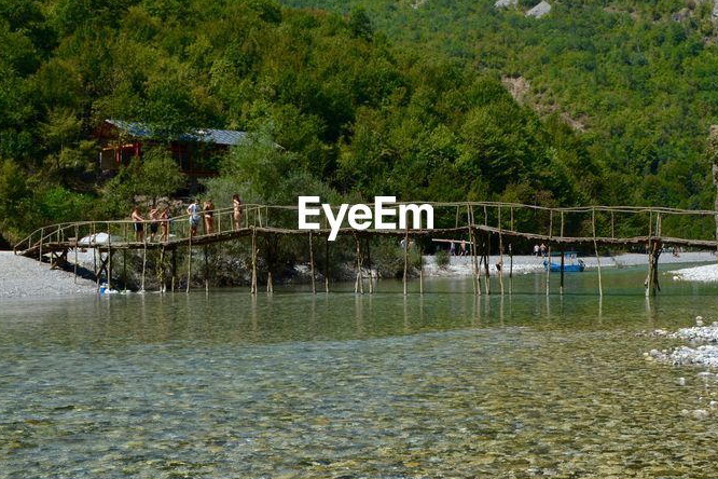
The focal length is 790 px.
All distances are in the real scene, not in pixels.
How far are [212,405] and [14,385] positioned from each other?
155 inches

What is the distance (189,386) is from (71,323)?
13691 millimetres

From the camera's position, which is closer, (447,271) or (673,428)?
(673,428)

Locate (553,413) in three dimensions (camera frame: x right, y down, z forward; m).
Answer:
(2.41, 2.15, 9.65)

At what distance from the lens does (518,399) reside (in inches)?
420

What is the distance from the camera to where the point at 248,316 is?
85.9ft

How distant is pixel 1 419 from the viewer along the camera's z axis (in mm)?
10626

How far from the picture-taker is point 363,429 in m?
9.29

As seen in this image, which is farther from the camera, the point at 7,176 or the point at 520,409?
the point at 7,176

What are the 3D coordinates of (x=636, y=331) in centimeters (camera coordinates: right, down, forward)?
(673, 224, 1859)

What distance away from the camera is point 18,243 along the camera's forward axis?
1925 inches

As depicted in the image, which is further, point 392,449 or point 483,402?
point 483,402

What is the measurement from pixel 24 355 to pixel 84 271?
31315 mm

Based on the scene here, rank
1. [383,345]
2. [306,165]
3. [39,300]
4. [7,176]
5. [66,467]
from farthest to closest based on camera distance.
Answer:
[306,165] → [7,176] → [39,300] → [383,345] → [66,467]

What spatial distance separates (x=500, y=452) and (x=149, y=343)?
12565 mm

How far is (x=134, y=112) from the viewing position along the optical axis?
75183mm

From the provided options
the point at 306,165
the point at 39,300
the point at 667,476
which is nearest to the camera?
the point at 667,476

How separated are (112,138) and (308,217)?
3697cm

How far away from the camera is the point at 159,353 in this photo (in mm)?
17089

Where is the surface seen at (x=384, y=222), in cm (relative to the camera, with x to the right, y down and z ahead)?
(222, -139, 6510)

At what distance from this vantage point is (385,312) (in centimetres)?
2721

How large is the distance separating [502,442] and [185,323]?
17307mm

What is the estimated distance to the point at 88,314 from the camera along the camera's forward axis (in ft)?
94.4
